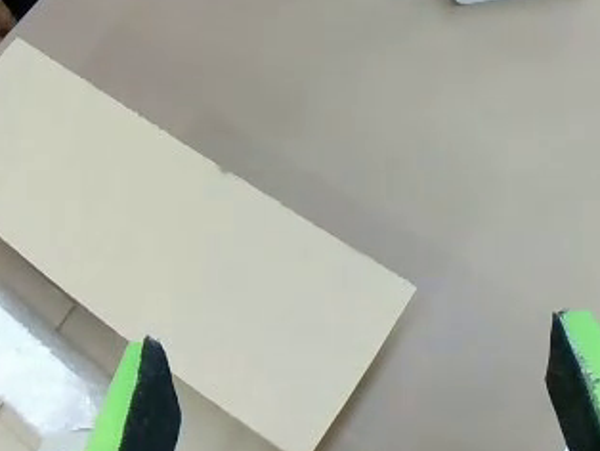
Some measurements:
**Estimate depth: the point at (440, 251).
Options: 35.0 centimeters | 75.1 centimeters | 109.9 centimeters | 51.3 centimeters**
51.3 centimeters

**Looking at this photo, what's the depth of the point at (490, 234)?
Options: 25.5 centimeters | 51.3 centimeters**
51.3 centimeters

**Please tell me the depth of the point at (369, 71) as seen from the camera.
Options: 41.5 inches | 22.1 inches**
22.1 inches

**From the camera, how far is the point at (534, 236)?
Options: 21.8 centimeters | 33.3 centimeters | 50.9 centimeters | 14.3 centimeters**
50.9 centimeters

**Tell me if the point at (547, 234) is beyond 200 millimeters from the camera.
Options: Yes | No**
Yes

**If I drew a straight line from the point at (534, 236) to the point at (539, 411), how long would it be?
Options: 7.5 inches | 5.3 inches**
5.3 inches

